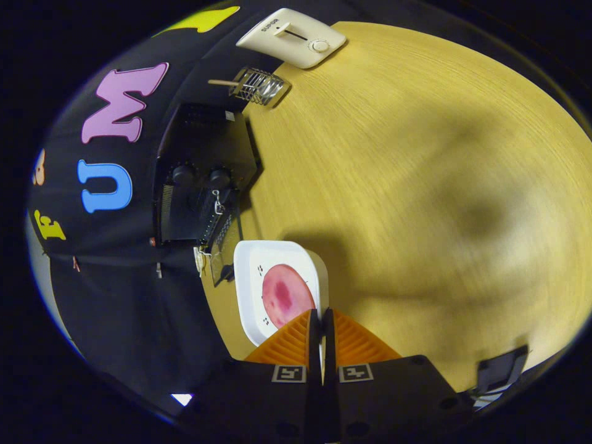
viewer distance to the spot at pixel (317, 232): 10.3in.
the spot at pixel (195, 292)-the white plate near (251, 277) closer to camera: The white plate near (251, 277).
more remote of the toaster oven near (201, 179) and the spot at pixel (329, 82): The toaster oven near (201, 179).
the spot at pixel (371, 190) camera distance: 7.9in.
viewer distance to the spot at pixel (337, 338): 3.8in.
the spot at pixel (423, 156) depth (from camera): 6.1in.
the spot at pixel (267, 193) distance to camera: 13.4in.
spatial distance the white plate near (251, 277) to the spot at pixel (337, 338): 7.4in.
